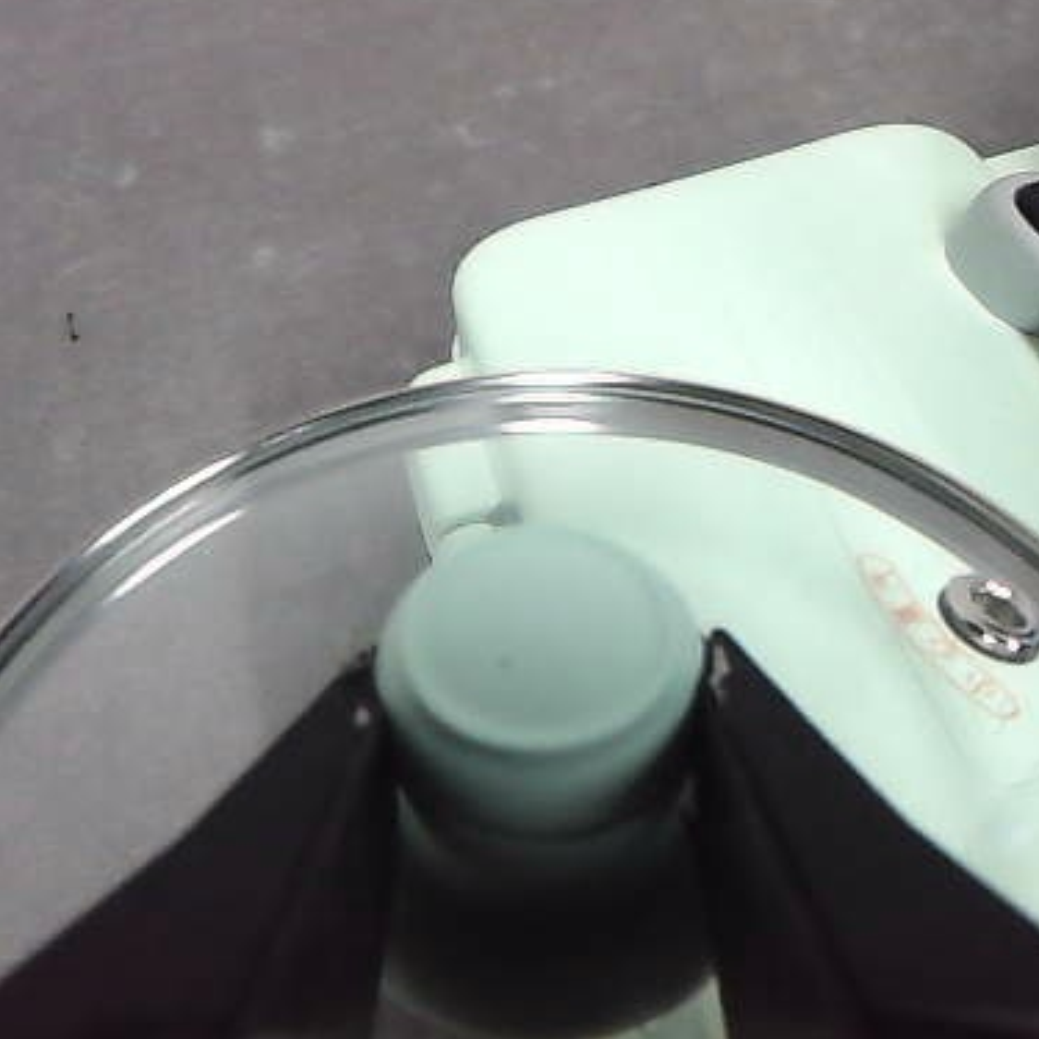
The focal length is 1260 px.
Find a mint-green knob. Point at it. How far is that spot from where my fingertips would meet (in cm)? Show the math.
Where the fingertips would meet: pixel (543, 635), depth ≈ 13.3 cm
Mint-green knob: pixel (538, 658), depth ≈ 11.2 cm
Forward = object depth − fingertip depth = 11.2 − 13.3 = -2.1 cm
Right of the fingertips ≈ 0.0 cm
Down from the fingertips ≈ -0.2 cm
Total distance = √(forward² + right² + down²) = √((-2.1)² + 0.0² + (-0.2)²) = 2.1 cm
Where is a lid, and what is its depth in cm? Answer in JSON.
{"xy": [644, 516], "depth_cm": 19.7}
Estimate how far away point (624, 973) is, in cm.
11.5
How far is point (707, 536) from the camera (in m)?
0.195
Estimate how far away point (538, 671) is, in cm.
11.0
